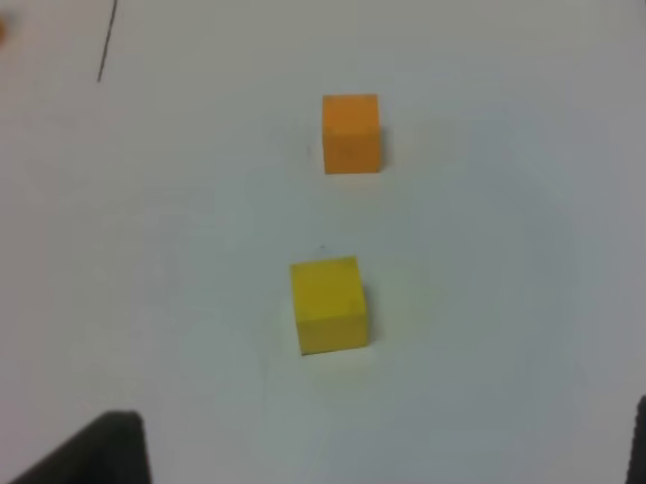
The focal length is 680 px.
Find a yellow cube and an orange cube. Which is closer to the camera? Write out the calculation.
Yellow cube: at (330, 304), depth: about 38.2 cm
Orange cube: at (349, 133), depth: about 46.9 cm
Compare the depths: 38.2 < 46.9
Closer to the camera: yellow cube
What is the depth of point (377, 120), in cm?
47.6
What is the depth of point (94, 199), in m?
0.485
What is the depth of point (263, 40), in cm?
60.8
